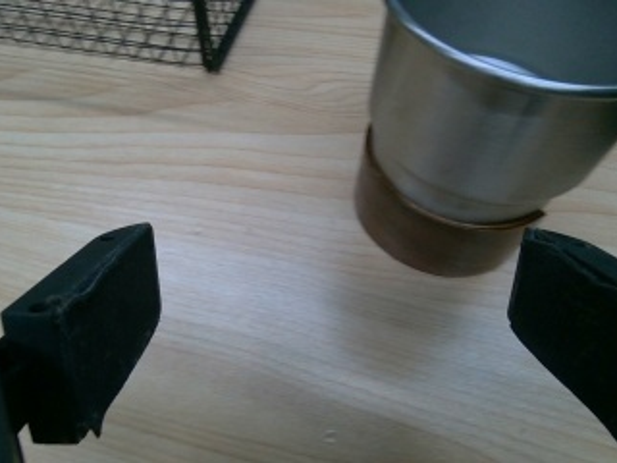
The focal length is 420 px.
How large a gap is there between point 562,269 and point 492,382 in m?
0.073

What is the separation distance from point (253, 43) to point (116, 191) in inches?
4.67

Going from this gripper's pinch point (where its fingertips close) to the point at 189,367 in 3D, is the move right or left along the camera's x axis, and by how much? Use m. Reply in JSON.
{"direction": "left", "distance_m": 0.044}

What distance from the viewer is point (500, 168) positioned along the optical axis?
0.349 feet

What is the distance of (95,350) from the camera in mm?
65

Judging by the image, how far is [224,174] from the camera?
0.178m

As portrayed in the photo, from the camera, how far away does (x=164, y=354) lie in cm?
13.4

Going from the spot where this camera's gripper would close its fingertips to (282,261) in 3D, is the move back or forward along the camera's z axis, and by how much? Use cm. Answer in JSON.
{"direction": "forward", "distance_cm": 4.3}

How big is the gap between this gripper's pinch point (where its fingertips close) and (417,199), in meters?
0.039

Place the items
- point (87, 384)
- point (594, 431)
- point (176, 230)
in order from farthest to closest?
point (176, 230) → point (594, 431) → point (87, 384)

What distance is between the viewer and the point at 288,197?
0.172 meters

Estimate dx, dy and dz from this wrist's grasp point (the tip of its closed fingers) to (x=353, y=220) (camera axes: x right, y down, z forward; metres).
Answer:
(0.012, -0.011, 0.055)

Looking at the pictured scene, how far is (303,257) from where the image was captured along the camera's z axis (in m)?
0.157

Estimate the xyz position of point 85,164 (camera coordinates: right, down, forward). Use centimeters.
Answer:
(-9.6, -2.9, 17.8)

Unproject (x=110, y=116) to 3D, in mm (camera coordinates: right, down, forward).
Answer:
(-94, -54, 195)

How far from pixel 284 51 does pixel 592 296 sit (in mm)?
203

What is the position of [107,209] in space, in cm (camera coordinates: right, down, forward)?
(-8.1, -0.9, 16.5)

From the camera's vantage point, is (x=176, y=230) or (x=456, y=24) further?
(x=176, y=230)

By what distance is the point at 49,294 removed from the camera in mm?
61

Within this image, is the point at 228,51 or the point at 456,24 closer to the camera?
the point at 456,24

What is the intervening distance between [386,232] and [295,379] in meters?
0.060

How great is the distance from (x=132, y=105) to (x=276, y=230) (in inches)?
4.02

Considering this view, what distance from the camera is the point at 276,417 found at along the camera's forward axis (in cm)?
12.5

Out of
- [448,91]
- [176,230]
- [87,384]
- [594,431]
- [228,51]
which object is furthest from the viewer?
[228,51]

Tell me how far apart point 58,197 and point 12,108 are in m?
0.066

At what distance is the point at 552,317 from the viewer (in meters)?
0.078

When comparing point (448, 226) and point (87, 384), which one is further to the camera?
point (448, 226)
